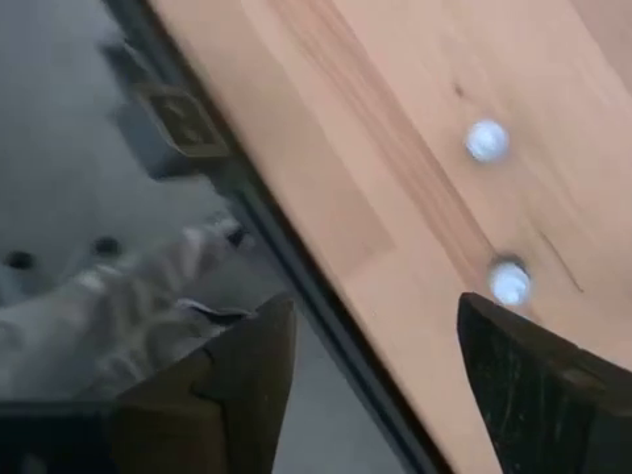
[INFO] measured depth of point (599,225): 20.8 cm
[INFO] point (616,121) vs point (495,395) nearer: Point (495,395)
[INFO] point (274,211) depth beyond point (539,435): 20.6 cm
